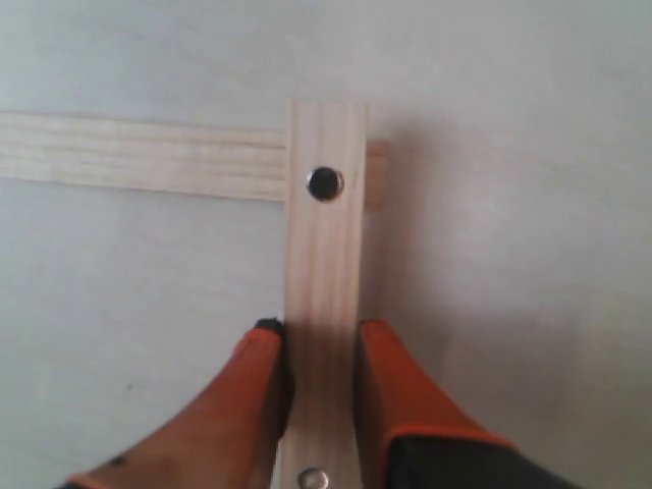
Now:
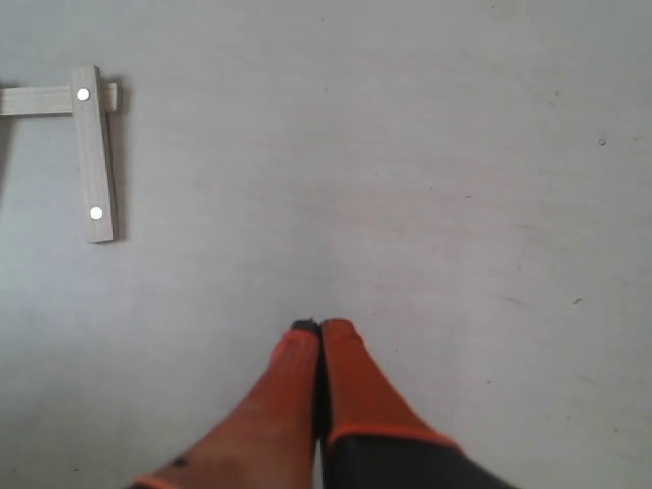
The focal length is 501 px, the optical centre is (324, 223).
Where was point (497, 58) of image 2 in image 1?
out of view
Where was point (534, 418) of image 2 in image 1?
out of view
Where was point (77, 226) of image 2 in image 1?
hidden
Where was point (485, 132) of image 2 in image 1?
out of view
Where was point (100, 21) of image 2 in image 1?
out of view
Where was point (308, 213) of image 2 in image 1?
out of view
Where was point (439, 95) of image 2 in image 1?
out of view
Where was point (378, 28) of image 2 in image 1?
out of view
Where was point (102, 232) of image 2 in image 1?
out of view
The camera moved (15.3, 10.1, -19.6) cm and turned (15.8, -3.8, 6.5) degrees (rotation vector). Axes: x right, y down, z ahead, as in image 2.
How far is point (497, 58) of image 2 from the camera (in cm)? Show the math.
Same point in image 1: out of view, so can't triangulate
Depth: about 29.8 cm
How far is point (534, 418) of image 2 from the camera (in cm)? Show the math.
Same point in image 1: out of view, so can't triangulate
Depth: about 27.0 cm
